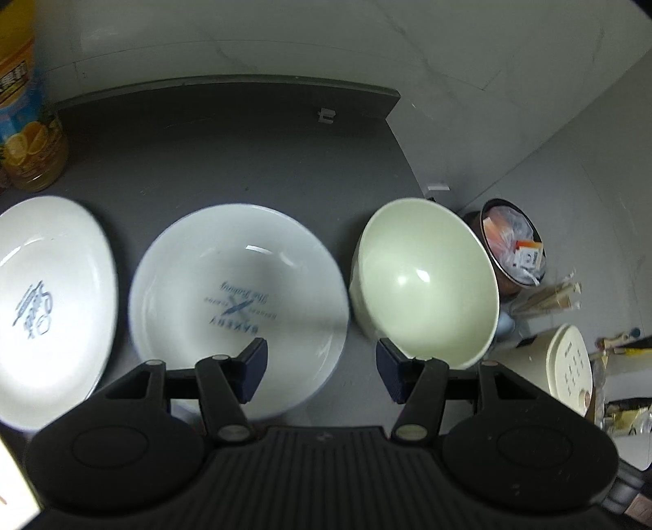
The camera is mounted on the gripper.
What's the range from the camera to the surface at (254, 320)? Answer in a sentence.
The surface at (254, 320) has a depth from the camera of 24.7 cm.

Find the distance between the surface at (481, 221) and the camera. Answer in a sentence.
In this image, the depth of the surface at (481, 221) is roughly 58.4 cm.

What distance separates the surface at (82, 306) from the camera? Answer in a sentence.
The camera depth at the surface at (82, 306) is 19.0 cm.

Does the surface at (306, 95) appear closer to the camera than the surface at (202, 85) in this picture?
no

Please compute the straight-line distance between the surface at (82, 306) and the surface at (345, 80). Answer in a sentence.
Between the surface at (82, 306) and the surface at (345, 80), the distance is 38.0 cm.

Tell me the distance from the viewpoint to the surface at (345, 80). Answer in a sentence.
The surface at (345, 80) is at a depth of 33.3 cm.

